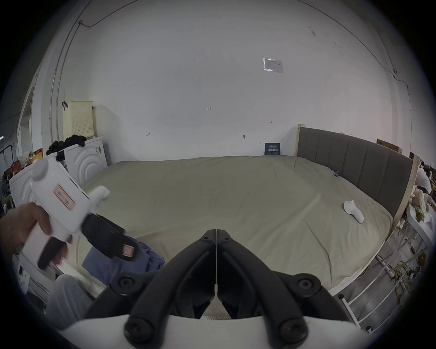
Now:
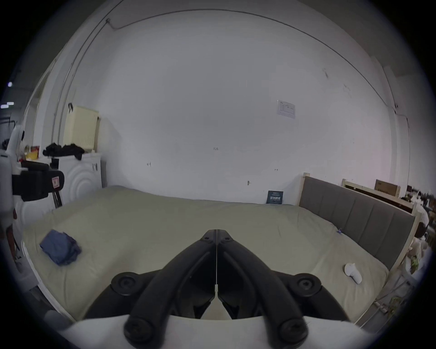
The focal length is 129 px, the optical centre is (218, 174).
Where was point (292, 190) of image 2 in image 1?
[288, 142]
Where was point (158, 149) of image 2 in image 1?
[155, 118]
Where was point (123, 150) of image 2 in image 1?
[122, 128]
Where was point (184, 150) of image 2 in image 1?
[179, 114]
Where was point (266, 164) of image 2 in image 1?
[259, 117]
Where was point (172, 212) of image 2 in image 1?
[174, 169]
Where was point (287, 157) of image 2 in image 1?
[279, 109]
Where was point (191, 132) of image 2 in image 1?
[183, 97]
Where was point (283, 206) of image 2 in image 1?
[280, 156]
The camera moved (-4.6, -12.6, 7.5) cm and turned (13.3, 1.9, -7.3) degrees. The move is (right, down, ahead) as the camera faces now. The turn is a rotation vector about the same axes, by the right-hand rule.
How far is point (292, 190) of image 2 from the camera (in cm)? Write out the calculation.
In image 1: (288, 142)
Lens distortion: too large to triangulate
Depth ≈ 120.7 cm
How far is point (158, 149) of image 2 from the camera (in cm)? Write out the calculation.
In image 1: (155, 118)
Lens distortion: too large to triangulate
Depth ≈ 112.4 cm
